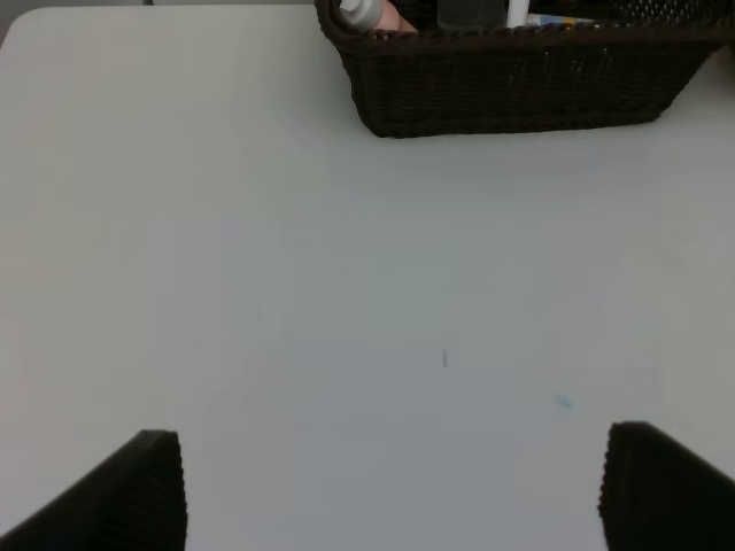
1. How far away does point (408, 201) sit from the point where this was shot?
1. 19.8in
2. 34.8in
1
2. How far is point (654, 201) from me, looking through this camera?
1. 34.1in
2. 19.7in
2
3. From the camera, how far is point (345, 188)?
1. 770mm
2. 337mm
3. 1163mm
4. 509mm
4
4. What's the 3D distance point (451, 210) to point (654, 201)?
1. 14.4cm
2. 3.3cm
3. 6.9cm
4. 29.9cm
1
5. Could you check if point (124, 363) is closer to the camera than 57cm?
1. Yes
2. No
1
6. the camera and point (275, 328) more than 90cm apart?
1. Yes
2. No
2
